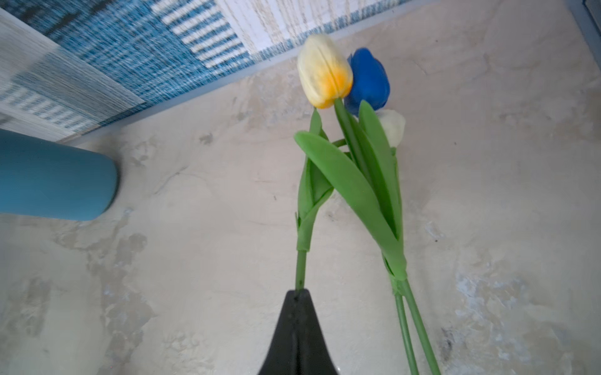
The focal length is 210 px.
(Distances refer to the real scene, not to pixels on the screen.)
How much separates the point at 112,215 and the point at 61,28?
0.751 ft

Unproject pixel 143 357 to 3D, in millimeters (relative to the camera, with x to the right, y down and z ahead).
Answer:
(-182, 191, 249)

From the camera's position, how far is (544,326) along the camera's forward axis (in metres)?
0.143

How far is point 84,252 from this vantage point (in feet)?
1.073

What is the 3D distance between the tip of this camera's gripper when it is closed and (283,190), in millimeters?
143

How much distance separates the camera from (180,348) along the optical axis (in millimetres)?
234

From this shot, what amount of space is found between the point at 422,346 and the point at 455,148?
150 millimetres

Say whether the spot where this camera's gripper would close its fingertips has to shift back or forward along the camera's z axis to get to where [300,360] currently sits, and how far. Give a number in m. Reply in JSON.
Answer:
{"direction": "back", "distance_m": 0.033}

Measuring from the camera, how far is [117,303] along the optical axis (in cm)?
28.1

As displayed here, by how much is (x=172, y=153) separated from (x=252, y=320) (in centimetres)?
23.6

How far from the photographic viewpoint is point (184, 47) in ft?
0.931

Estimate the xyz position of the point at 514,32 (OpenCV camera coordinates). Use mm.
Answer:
(190, -126, 185)

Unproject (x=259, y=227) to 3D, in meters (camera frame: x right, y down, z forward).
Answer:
(-0.042, 0.044, 0.231)

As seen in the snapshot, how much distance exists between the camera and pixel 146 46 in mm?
277

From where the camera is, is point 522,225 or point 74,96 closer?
point 522,225

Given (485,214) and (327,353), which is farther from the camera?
(485,214)

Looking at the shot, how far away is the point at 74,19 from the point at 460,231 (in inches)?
17.56

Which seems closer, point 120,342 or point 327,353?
point 327,353

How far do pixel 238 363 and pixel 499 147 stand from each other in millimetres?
298

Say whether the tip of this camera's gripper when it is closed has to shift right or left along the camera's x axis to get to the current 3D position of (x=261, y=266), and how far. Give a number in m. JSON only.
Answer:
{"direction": "left", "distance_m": 0.036}

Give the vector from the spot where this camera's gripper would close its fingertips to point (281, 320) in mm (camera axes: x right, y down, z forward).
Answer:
(-5, -5, -19)

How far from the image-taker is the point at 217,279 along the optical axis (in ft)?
0.773

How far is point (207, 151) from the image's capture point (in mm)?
280

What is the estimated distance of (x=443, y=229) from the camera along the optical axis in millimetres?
173

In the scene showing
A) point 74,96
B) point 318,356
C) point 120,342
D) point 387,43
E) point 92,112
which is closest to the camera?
point 318,356

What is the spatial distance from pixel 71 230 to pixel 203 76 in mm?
326

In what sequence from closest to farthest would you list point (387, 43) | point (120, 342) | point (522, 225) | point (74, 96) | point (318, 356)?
point (318, 356), point (522, 225), point (387, 43), point (120, 342), point (74, 96)
